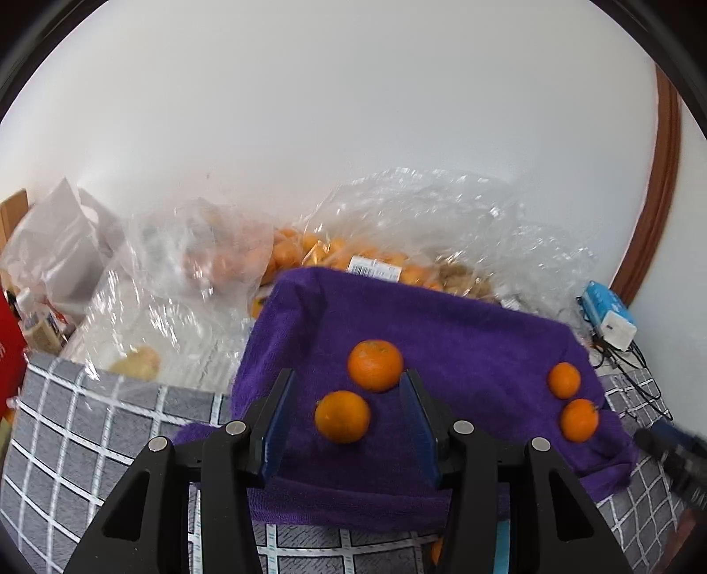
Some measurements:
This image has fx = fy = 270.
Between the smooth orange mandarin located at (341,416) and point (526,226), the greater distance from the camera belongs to point (526,226).
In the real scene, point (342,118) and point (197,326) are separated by 29.4 centimetres, point to point.
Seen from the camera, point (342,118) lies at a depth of 28.6 centimetres.
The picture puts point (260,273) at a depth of 23.3 centimetres.
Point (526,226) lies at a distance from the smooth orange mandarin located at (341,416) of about 35.4 centimetres.
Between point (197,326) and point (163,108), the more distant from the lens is point (163,108).
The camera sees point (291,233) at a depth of 32.5 centimetres.
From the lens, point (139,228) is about 20.8 centimetres away.
